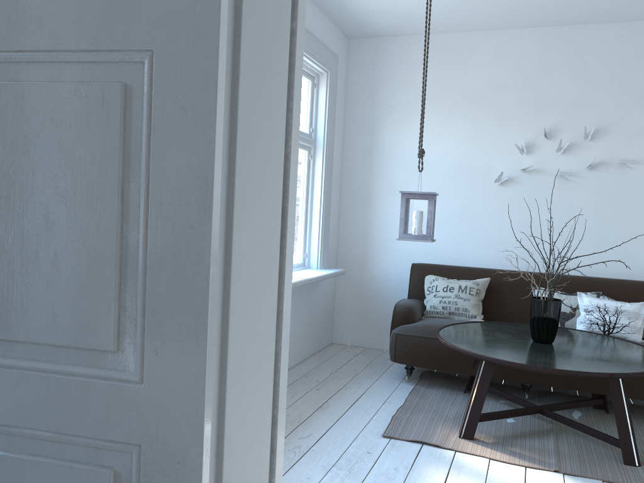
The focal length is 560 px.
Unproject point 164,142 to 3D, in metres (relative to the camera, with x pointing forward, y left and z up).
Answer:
(0.99, 0.28, 0.19)

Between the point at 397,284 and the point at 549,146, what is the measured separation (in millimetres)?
1710

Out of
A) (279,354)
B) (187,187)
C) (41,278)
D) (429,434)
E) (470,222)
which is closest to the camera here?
(187,187)

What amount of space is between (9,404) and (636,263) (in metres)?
4.48

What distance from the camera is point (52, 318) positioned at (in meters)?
1.06

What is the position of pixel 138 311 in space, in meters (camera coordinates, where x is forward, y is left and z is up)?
(1.02, 0.34, -0.11)

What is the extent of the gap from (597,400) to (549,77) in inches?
99.8

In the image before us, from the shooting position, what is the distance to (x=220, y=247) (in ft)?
3.43

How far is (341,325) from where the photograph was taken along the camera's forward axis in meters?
5.22

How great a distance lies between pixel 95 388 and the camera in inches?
41.2

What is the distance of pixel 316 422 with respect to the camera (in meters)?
3.25

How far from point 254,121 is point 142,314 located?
0.43 meters

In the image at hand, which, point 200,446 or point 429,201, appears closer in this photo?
point 200,446

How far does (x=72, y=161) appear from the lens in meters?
1.03

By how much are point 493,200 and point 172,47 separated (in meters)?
4.09

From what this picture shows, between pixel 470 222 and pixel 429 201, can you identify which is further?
pixel 470 222

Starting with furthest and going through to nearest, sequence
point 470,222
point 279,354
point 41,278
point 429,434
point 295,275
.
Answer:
point 470,222
point 295,275
point 429,434
point 279,354
point 41,278

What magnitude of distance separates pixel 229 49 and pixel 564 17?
13.5 feet

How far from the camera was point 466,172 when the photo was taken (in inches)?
188

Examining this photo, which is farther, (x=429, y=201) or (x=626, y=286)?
(x=626, y=286)

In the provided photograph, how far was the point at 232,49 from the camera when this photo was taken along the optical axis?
1.03m

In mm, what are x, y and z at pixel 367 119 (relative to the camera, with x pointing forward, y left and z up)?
(5046, -413, 1200)

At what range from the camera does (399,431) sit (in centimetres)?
316
